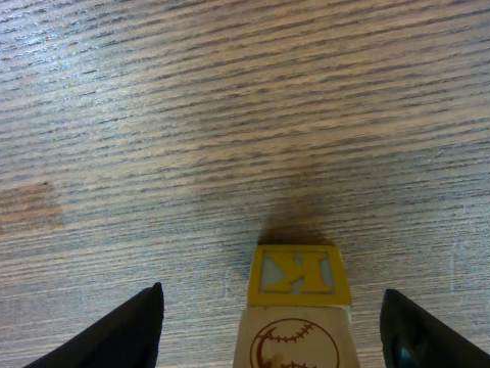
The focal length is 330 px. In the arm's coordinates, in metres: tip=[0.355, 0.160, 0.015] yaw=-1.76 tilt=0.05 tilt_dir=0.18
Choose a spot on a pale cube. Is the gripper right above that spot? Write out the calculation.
Pale cube: at (298, 306)
Where the gripper would land: (270, 305)
Offset right in the picture ≈ 0.007 m
Offset up in the picture ≈ 0.005 m
Picture right, in the arm's axes = (cos(yaw), sin(yaw)) = (cos(-1.76), sin(-1.76)) = (-0.188, -0.982)
Picture up, in the arm's axes = (-sin(yaw), cos(yaw)) = (0.982, -0.188)
Move = offset right · picture right + offset up · picture up = 0.007 · (-0.188, -0.982) + 0.005 · (0.982, -0.188) = (0.004, -0.008) m
Target = tip + move = (0.355, 0.160) + (0.004, -0.008) = (0.359, 0.152) m
Length of the move = √(0.004² + (-0.008)²) = 0.009 m
Lined up (within 0.02 m)? 0.009 < 0.02, so yes
